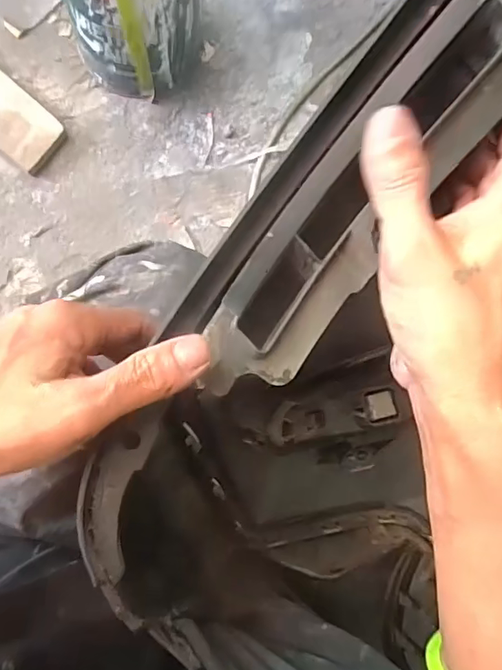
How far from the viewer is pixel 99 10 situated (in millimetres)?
511

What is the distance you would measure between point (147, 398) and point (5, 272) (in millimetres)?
528

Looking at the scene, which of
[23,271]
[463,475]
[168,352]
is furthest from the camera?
[23,271]

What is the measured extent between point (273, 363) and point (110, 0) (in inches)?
17.67

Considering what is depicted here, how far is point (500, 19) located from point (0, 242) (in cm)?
58.9

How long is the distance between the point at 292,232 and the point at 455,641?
225 millimetres

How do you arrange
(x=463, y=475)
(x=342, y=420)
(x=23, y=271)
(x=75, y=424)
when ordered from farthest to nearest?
(x=23, y=271) > (x=342, y=420) > (x=463, y=475) > (x=75, y=424)

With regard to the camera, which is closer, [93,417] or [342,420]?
[93,417]

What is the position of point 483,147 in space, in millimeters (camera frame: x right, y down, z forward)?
(121, -97, 286)

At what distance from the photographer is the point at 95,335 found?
0.727ft

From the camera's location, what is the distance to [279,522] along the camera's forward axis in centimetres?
53.6

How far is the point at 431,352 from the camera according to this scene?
21.5cm

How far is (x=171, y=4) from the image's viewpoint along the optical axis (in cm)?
53.0

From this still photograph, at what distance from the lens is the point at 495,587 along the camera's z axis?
0.230m

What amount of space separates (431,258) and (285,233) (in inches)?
2.61

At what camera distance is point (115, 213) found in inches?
25.96

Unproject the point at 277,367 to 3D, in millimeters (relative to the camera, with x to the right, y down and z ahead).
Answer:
(12, 18, 247)

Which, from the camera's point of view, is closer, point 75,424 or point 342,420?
point 75,424

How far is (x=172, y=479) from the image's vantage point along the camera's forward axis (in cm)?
38.3

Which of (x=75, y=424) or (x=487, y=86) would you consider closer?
(x=75, y=424)

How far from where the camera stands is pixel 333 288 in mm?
256

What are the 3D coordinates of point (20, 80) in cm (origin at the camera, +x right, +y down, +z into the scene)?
(-30.3, -32.9, 64.1)
